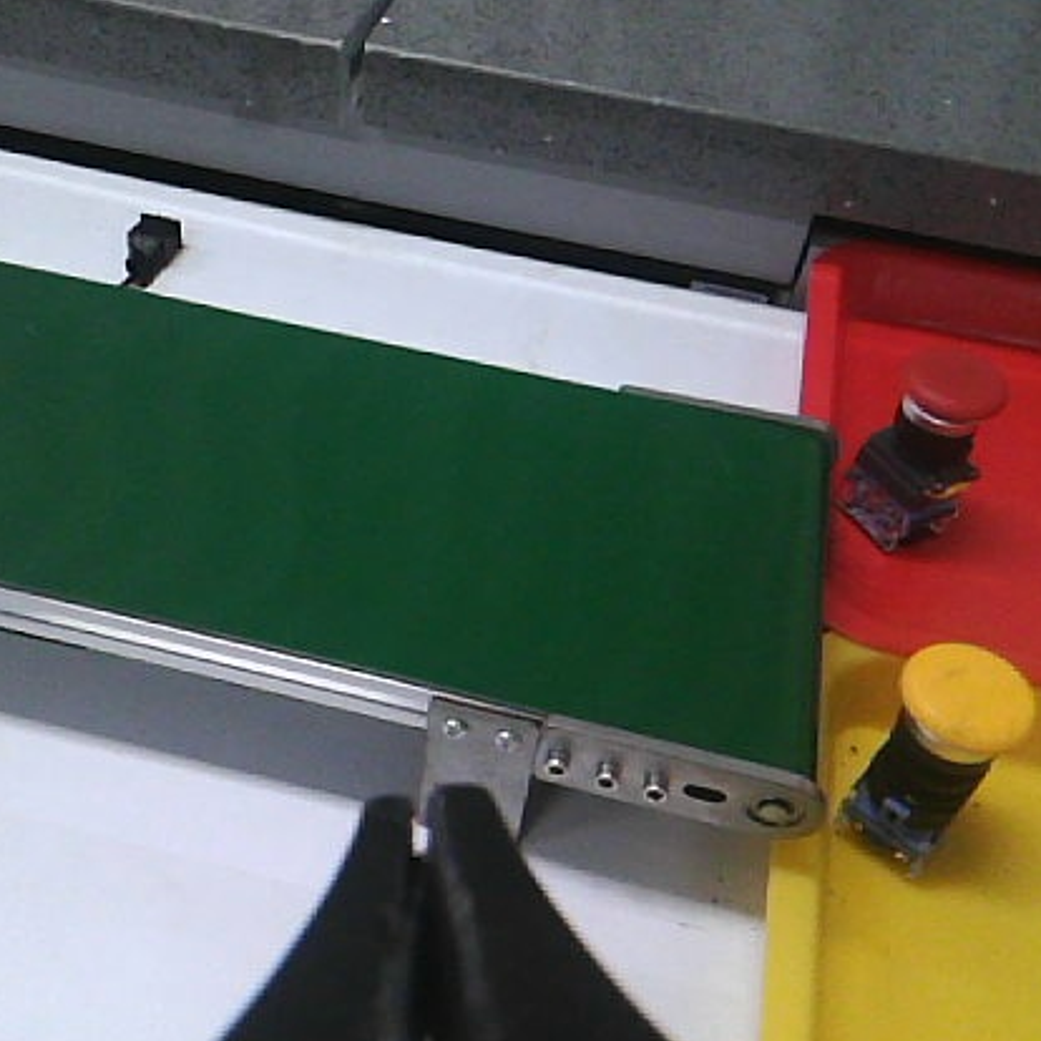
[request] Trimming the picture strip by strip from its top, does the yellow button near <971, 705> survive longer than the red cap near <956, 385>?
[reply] Yes
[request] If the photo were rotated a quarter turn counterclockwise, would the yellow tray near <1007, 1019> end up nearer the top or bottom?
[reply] Top
